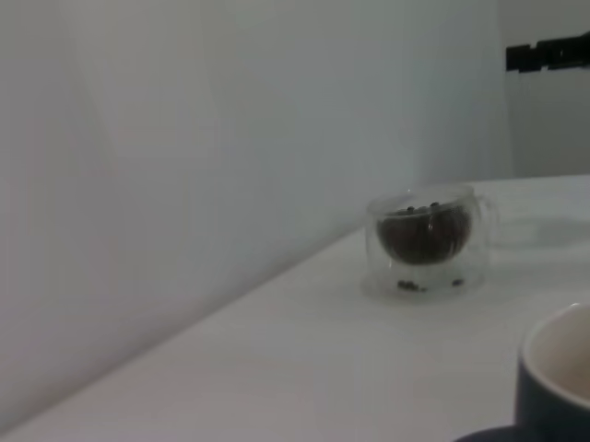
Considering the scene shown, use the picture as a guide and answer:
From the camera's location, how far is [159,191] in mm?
505

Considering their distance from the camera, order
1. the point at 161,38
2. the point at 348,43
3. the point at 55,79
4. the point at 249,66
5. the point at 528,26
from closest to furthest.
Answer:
the point at 55,79 → the point at 161,38 → the point at 249,66 → the point at 348,43 → the point at 528,26

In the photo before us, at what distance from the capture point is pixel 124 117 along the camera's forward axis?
1.548ft

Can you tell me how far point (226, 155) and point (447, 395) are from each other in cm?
32.4

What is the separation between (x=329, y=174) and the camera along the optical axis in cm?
70.4

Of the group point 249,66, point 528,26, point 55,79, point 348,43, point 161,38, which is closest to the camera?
point 55,79

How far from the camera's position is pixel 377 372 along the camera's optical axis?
39.4 centimetres

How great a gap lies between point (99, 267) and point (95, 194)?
0.194 feet

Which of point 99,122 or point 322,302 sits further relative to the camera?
point 322,302

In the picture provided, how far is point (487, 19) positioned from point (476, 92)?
0.469ft

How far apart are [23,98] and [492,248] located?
453 millimetres

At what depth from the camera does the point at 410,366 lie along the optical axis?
0.39 m

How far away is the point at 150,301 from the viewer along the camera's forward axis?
50.2cm

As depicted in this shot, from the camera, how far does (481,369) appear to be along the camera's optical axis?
1.226ft

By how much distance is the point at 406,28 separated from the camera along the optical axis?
32.53 inches

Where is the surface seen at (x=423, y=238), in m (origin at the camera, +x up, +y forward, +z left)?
(-0.013, 0.495, -0.119)

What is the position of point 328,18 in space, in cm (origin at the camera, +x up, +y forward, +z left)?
(25.1, 69.0, -4.9)

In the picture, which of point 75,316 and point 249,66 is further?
point 249,66

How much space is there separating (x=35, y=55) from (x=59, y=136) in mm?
60

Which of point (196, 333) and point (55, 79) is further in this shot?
point (196, 333)

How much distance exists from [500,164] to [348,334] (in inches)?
30.91

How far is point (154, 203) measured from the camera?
50.0 cm

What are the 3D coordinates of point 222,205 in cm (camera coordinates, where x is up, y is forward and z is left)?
(1.8, 56.8, 6.7)
